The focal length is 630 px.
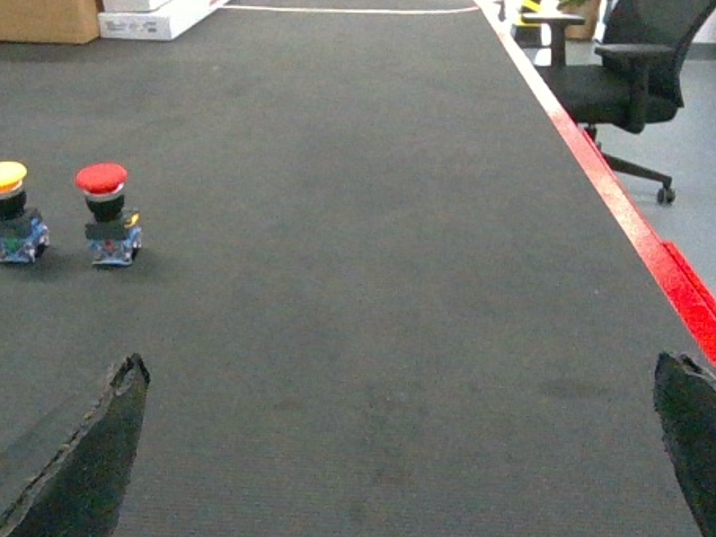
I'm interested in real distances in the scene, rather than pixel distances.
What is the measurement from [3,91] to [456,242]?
28.17 inches

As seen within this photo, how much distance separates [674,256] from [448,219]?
7.87 inches

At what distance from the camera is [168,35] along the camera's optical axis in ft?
3.674

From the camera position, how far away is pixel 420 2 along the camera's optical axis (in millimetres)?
1456

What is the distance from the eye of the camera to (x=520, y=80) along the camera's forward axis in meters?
0.968

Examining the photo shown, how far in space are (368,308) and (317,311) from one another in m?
0.038

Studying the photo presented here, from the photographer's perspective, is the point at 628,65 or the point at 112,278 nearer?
the point at 112,278

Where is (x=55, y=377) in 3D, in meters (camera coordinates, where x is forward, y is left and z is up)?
(0.406, 0.195, -0.071)

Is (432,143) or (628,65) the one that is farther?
(628,65)

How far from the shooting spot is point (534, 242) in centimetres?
57.0

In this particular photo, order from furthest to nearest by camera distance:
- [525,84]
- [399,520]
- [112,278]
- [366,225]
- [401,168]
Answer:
1. [525,84]
2. [401,168]
3. [366,225]
4. [112,278]
5. [399,520]

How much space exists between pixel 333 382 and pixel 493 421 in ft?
0.333

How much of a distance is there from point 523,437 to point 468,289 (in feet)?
0.493

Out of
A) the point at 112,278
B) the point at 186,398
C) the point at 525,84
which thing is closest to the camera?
the point at 186,398

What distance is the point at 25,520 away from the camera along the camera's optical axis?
68 mm

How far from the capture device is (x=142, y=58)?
1024mm

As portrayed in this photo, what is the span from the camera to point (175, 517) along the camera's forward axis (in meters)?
0.326

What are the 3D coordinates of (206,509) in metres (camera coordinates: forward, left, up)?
(0.330, 0.078, -0.125)

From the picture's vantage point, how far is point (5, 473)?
0.072 meters

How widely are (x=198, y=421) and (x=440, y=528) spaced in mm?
151

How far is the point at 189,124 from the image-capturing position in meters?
0.796

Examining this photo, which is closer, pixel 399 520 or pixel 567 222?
pixel 399 520

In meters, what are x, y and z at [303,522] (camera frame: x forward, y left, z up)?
(0.326, 0.028, -0.129)
